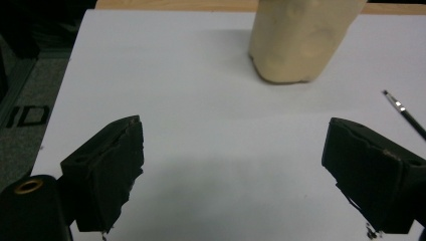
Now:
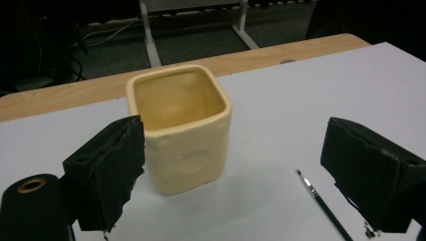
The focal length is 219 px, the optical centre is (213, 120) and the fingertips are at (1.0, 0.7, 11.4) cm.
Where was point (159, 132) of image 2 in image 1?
out of view
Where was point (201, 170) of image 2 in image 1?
[313, 58]
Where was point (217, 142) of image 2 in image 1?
[346, 24]
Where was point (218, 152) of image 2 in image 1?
[336, 40]
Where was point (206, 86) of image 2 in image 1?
out of view
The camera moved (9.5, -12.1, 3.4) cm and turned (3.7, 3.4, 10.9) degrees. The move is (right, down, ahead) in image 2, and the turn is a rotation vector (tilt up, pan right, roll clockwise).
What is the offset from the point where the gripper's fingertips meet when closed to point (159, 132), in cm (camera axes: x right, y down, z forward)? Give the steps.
Match in image 1: out of view, so can't triangulate
Estimated depth ≈ 16.3 cm
Right of the camera = (x - centre x) · depth / focal length = (159 - 213) · 16.3 / 219 = -4.0 cm
Down from the camera = (y - centre y) · depth / focal length = (132 - 120) · 16.3 / 219 = 0.9 cm
Offset = (right, down, depth) - fingertips = (-4.0, 0.9, 16.3) - (1.0, 0.7, 11.4) = (-5.0, 0.2, 4.9) cm
Between the fingers? no
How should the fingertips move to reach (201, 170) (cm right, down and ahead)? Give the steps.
Match in image 1: (313, 58)
Lens distortion: small
Corrected for the turn = (313, 58) rotated by (-3.7, -3.4, -10.9) degrees = (285, 58)
Disparity in y = 58 - 170 = -112 px
Pixels from centre = 58 - 120 = -62 px
Depth = (focal length · move down - pixels from centre · move ahead) / disparity = (219 · (-12.1) - (-62) · 3.4) / (-112) = (-2649.9 - (-210.8)) / (-112) = -2439.1 / (-112) = 21.8 cm
Right of the camera = (x - centre x) · depth / focal length = (201 - 213) · 21.8 / 219 = -1.2 cm
Down from the camera = (y - centre y) · depth / focal length = (170 - 120) · 21.8 / 219 = 5.0 cm
Offset = (right, down, depth) - fingertips = (-1.2, 5.0, 21.8) - (1.0, 0.7, 11.4) = (-2.2, 4.3, 10.4) cm
Between the fingers? no
